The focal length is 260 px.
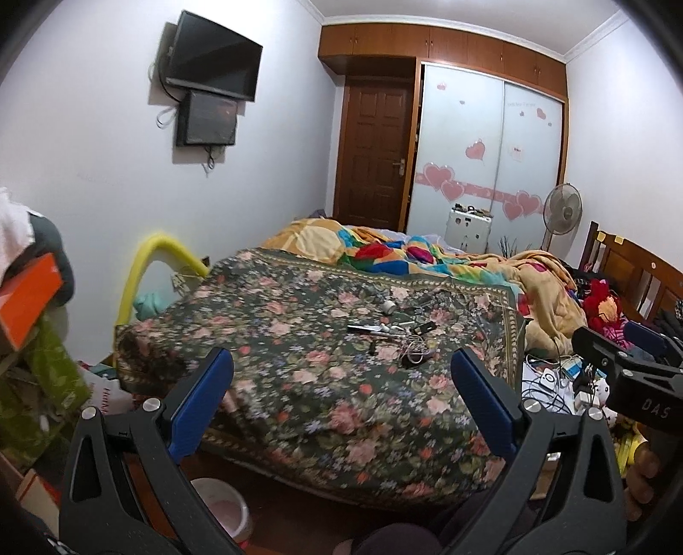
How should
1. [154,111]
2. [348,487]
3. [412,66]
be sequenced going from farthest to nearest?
1. [412,66]
2. [154,111]
3. [348,487]

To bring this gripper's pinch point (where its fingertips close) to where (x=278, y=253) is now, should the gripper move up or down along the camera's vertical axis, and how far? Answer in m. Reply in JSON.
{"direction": "up", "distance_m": 0.114}

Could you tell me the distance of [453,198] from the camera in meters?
2.165

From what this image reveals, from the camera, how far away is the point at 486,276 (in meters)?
0.804

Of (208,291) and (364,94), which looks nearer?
(208,291)

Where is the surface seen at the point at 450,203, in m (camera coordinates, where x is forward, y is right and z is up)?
(2.189, 0.996, 0.661)

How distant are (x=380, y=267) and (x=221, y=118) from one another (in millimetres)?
1183

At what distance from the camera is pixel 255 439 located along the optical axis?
0.403 metres

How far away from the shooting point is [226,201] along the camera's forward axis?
1.521 m

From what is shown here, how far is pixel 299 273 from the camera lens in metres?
0.857

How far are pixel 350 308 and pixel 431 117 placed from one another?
82.62 inches

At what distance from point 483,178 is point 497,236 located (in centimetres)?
56.5

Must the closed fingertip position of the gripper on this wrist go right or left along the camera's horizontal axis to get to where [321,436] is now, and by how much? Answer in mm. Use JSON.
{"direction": "left", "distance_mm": 37}

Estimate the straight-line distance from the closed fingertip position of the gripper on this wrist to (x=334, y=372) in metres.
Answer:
0.409

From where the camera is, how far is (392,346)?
60.3 centimetres

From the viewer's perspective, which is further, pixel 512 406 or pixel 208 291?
pixel 208 291

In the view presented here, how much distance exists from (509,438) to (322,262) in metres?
0.881

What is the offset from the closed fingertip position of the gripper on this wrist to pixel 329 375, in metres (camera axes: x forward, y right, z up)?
(0.366, -0.024, -0.165)

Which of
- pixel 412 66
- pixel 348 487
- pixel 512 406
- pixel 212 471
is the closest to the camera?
pixel 512 406

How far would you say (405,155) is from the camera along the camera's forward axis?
2.713m

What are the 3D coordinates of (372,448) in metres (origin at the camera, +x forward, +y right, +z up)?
(0.397, 0.055, -0.313)

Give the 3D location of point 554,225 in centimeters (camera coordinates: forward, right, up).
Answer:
(150.8, 164.7, 38.5)

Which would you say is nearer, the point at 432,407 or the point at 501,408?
the point at 501,408

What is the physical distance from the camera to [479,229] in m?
1.843

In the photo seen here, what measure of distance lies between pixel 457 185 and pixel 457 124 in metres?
0.585

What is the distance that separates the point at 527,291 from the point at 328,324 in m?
0.724

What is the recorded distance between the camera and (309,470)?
15.10 inches
